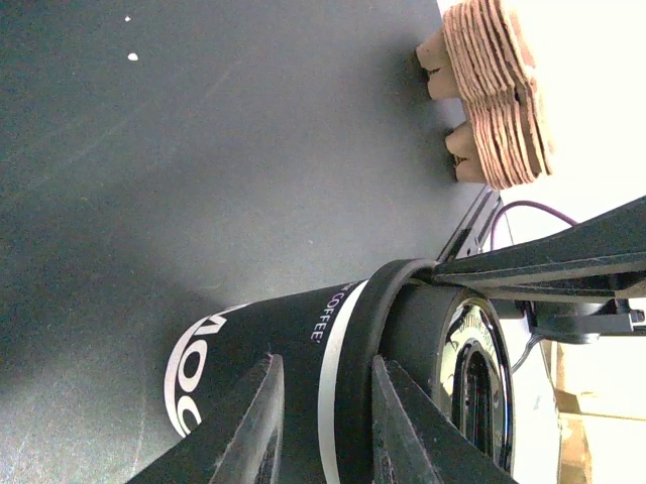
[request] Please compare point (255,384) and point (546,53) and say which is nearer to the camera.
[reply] point (255,384)
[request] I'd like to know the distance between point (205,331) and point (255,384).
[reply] 91mm
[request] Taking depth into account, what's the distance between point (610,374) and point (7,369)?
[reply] 3582mm
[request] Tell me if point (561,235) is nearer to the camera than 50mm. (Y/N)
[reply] N
